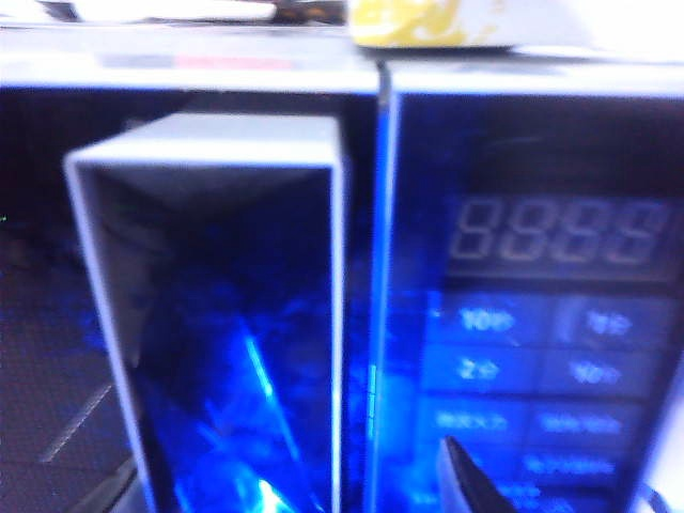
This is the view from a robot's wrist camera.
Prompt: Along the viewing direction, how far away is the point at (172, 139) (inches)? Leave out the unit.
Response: 2.7

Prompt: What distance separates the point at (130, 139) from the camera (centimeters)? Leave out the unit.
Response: 7.0

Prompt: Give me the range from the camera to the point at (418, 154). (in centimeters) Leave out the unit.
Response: 9.6

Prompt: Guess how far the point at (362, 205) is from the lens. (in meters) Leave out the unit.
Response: 0.103

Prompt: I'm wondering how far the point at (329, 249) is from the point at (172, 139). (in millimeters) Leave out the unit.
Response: 27

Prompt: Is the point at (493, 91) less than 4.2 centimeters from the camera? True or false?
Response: False

